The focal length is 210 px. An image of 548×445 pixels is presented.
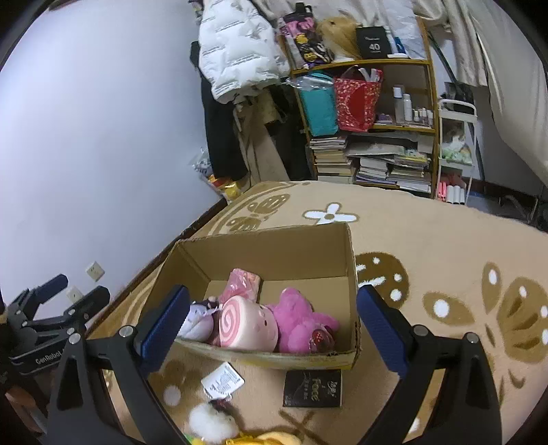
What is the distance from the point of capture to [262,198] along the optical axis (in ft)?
1.93

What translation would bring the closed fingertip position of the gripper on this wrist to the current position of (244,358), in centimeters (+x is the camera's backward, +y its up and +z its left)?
(-5.0, -9.4, 3.0)

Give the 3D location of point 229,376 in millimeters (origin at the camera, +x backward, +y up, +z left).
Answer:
(-226, -199, 58)

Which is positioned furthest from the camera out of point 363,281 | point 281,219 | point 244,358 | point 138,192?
point 138,192

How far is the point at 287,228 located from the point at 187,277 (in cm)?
18.1

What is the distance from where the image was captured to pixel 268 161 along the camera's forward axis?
3.771ft

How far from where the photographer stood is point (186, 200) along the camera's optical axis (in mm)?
1230

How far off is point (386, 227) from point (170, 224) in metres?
1.18

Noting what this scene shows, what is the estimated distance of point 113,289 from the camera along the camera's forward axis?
931 mm

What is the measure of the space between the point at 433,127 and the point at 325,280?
91.9 centimetres

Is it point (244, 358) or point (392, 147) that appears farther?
point (392, 147)

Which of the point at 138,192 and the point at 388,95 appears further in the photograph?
the point at 138,192

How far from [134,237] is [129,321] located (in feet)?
2.73

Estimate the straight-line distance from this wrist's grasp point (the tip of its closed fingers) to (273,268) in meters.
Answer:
0.18

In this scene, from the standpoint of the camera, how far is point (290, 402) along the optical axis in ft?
0.56

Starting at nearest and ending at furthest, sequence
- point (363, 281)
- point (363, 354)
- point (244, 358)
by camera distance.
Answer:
point (244, 358) < point (363, 354) < point (363, 281)

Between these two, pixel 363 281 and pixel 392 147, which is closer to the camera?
pixel 363 281

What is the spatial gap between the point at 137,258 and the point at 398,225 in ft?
4.13

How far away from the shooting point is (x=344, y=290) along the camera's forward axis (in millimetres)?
280

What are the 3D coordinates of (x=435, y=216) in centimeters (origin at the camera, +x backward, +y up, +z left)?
(-33.3, 2.1, -32.5)

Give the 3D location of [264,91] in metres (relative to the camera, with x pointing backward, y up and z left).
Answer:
(-0.954, 0.716, 0.046)

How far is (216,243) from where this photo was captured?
0.29 m

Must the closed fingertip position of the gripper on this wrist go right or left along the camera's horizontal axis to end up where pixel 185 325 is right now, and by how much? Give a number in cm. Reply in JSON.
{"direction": "left", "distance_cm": 10.3}

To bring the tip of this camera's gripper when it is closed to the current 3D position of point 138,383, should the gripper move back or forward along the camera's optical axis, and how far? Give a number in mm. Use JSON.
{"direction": "back", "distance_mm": 89}

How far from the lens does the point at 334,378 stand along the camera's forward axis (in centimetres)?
18.1

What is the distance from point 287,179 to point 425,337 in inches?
46.32

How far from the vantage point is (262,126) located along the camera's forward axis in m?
1.04
